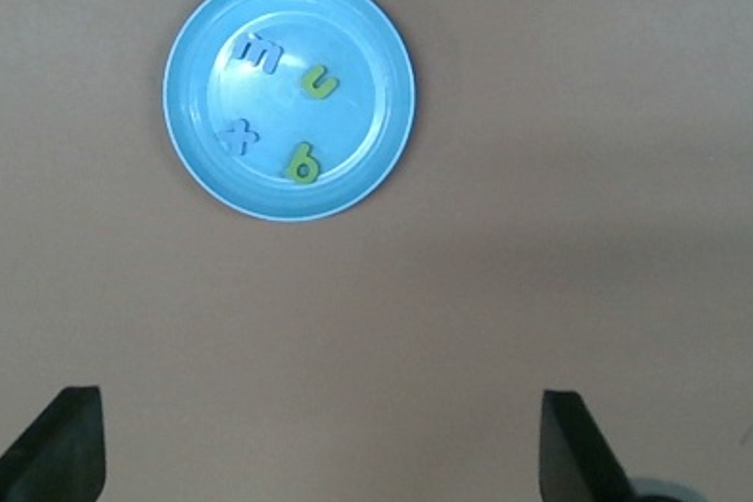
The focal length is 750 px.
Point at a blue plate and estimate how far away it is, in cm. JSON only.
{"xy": [288, 91], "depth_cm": 60.9}
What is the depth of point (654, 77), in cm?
62.0
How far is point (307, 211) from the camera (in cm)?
60.2
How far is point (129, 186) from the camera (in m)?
0.620
